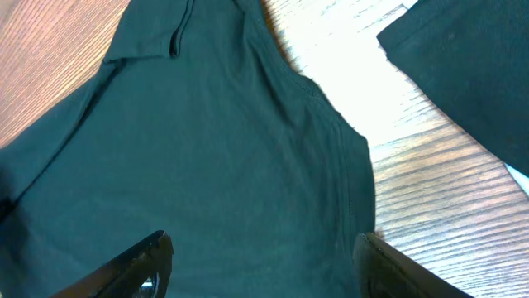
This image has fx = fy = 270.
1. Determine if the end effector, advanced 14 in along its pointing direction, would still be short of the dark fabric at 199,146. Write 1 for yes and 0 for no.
0
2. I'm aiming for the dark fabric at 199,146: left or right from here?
left
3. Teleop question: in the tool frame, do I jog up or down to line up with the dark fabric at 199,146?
down
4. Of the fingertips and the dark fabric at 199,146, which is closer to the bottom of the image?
the fingertips
